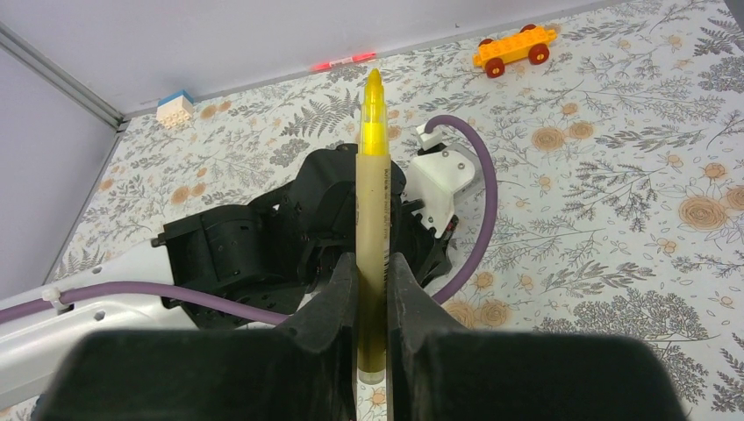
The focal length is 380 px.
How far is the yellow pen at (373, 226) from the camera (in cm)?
12.3
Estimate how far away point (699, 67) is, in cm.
47.1
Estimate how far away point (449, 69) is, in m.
0.61
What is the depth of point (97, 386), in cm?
3.1
